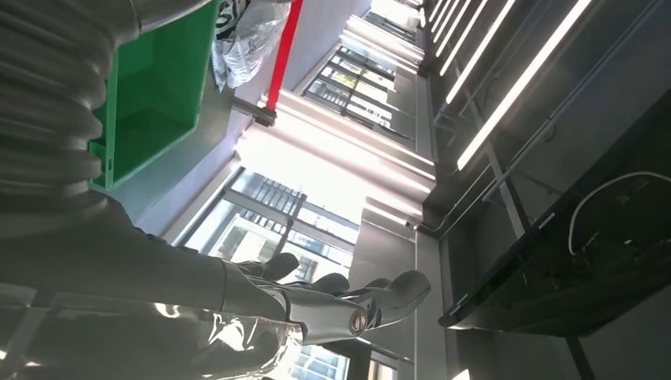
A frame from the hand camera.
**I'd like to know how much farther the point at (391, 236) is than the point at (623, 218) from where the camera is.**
280.8 cm.

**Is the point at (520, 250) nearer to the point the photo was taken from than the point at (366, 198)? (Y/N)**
Y.

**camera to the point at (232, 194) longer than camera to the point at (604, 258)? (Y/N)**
Y.

